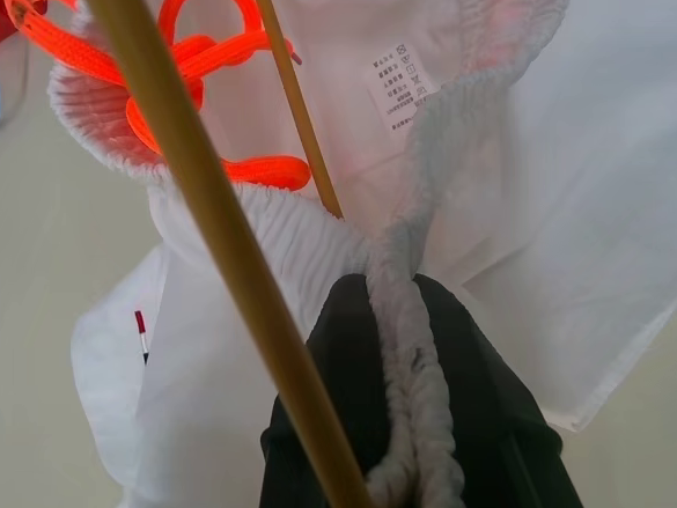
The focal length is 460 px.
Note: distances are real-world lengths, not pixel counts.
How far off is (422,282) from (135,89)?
0.049m

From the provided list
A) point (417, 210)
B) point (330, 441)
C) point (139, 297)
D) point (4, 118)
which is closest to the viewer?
point (330, 441)

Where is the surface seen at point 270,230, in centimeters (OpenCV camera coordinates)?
(-1.5, -0.5, 10.1)

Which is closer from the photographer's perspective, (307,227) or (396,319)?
(396,319)

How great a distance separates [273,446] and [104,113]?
0.104 metres

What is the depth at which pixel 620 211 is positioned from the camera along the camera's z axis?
0.161 metres

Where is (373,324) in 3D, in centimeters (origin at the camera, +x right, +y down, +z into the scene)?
(0.5, 1.1, 6.9)

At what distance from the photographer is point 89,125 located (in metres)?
0.124

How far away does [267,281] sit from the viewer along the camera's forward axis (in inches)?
2.23

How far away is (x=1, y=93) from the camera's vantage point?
407 mm

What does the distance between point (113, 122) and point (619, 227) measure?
0.166 m

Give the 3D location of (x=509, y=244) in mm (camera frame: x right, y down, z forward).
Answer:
(61, -3, 163)

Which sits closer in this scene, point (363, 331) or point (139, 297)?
point (363, 331)

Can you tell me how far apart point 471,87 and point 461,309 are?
0.172 ft

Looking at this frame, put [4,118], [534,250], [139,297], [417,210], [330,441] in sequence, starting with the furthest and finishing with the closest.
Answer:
1. [4,118]
2. [139,297]
3. [534,250]
4. [417,210]
5. [330,441]

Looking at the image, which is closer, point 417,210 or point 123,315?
point 417,210

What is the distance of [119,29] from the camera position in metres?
0.045

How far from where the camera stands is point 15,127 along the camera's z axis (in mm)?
390

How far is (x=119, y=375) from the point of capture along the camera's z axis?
8.25 inches

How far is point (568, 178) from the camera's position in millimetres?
160

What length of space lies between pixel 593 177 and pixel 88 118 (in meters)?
0.164

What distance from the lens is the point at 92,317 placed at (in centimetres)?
22.7

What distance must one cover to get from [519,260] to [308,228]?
97 millimetres
